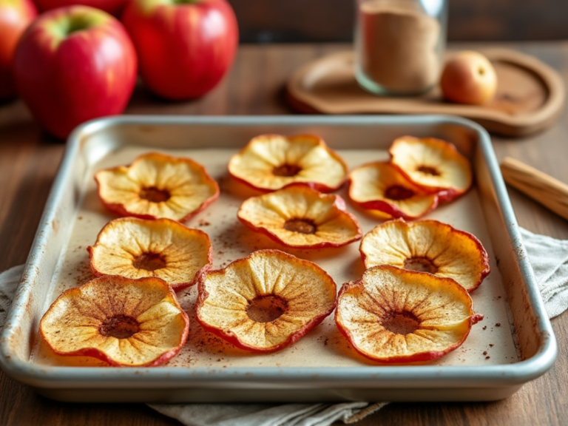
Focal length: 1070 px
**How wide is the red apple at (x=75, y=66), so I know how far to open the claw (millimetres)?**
Something like 80 mm.

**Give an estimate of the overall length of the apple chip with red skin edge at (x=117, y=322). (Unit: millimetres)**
Approximately 74 mm.

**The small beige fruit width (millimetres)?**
37 mm or so.

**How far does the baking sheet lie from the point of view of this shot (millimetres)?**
I'd estimate 599 mm.

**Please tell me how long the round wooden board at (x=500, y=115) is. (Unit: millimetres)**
My estimate is 188 mm.

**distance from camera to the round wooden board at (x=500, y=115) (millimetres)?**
The depth is 702 mm.

